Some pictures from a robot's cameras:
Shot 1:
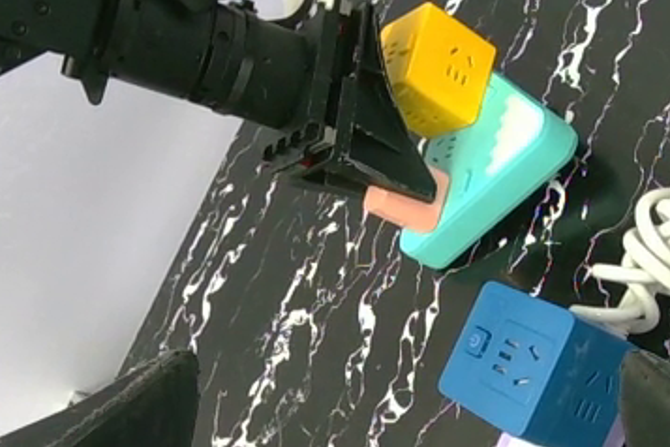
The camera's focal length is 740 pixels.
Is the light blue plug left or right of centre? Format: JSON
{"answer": "right"}
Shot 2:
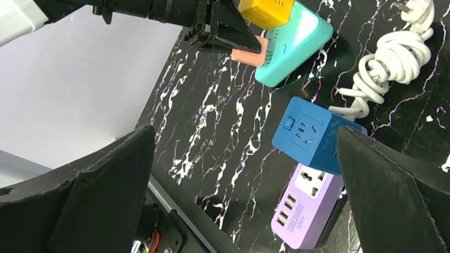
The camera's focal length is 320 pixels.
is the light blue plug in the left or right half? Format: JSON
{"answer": "right"}
